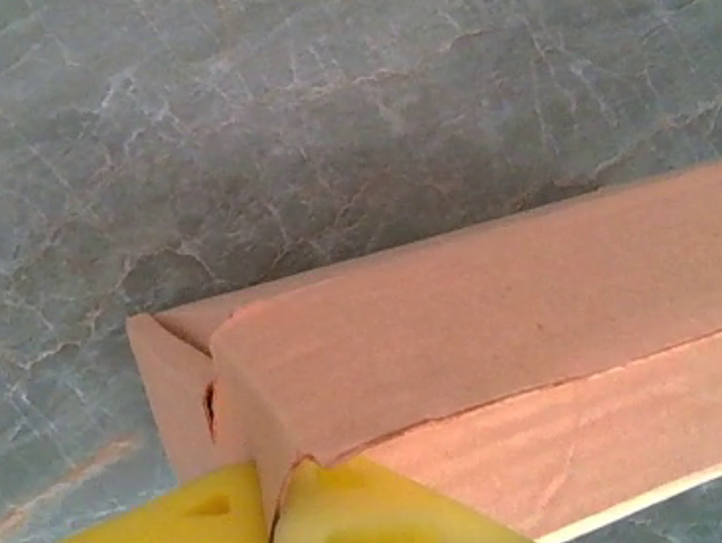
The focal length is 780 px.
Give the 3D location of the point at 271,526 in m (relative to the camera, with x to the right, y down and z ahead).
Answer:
(-0.009, 0.024, 0.075)

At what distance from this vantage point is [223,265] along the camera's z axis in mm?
213

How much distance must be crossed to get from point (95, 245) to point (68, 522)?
0.249ft

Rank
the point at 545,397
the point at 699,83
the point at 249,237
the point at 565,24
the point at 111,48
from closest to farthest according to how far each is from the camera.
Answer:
the point at 545,397, the point at 111,48, the point at 249,237, the point at 565,24, the point at 699,83

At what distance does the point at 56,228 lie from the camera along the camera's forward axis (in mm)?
195

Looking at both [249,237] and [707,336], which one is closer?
[707,336]

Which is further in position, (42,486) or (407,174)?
(407,174)

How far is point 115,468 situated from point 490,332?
13.2 centimetres

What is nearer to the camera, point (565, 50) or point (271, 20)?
point (271, 20)

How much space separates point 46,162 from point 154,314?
0.161 feet

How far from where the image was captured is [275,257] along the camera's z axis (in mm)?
218

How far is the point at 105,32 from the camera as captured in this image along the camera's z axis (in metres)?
0.19

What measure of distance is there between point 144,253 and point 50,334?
3.3cm

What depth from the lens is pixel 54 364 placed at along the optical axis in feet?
0.66

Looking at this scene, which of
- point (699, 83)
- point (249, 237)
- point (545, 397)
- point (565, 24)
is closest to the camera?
point (545, 397)

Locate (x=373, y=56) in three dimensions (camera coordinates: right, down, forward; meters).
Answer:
(0.004, -0.061, 0.219)

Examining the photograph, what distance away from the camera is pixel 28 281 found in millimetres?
195

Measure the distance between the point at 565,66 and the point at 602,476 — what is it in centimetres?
15.1

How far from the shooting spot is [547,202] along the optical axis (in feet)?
0.81

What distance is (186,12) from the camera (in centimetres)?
19.9

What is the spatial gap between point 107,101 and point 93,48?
14 millimetres

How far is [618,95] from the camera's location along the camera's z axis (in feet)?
0.82

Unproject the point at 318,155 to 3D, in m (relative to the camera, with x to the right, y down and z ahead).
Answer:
(-0.012, -0.033, 0.218)
